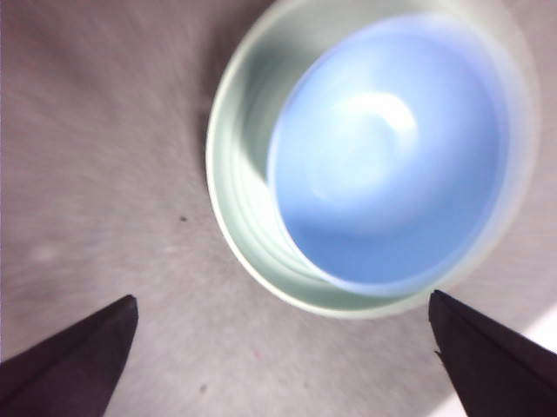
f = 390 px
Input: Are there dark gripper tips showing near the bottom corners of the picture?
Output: Yes, there are
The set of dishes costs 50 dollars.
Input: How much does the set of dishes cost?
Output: 50 dollars
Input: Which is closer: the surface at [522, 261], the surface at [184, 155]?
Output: The closer one is the surface at [184, 155].
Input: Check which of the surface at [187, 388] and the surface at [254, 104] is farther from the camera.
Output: I'd go with the surface at [187, 388].
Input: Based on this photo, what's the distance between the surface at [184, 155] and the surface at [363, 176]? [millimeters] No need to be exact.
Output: My estimate is 111 mm.
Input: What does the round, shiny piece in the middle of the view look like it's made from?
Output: It seems to be made of smooth plastic or glazed ceramic.
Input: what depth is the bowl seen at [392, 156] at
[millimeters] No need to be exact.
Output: 250 mm or so.
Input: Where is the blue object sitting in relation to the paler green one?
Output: Inside it
